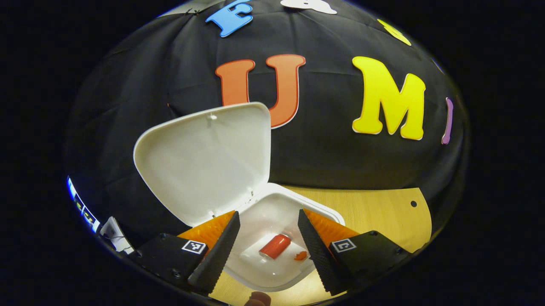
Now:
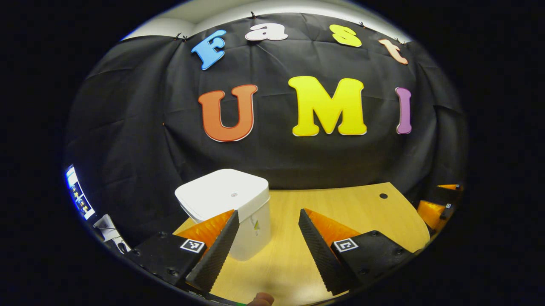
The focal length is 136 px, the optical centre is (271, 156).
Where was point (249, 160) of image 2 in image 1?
[287, 156]
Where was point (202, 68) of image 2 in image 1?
[221, 35]
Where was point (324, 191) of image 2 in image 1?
[362, 194]
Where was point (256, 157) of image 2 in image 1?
[299, 153]
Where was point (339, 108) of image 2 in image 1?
[406, 106]
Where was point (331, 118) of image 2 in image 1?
[396, 116]
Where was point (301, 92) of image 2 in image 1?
[368, 77]
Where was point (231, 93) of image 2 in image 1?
[265, 63]
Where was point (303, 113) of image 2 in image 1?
[368, 103]
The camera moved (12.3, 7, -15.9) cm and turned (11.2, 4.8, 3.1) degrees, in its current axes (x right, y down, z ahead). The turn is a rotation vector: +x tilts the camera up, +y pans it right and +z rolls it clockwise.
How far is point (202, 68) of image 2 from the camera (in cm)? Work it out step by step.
Match in image 1: (221, 35)
Lens distortion: too large to triangulate
Depth by eye ~ 54.0 cm
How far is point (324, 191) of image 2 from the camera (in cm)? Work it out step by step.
Match in image 1: (362, 194)
Lens distortion: too large to triangulate
Depth by eye ~ 67.1 cm
